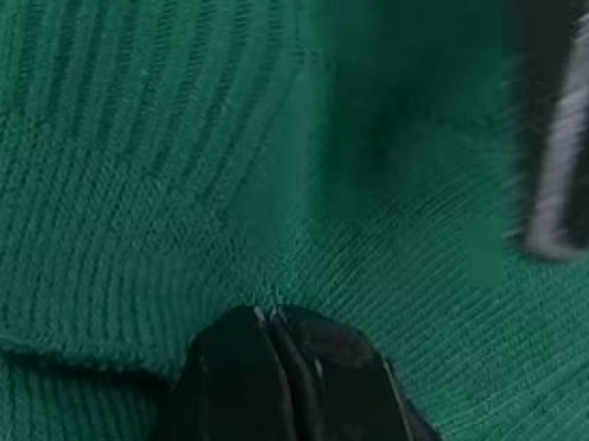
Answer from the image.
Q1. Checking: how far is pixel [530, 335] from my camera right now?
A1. 10.1 centimeters

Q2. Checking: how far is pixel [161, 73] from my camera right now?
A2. 9.3 centimeters

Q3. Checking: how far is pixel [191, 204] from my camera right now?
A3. 9.4 centimeters

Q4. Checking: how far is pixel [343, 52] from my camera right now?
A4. 10.7 centimeters

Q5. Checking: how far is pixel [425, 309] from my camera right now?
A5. 10.1 centimeters

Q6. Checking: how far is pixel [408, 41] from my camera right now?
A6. 10.9 centimeters

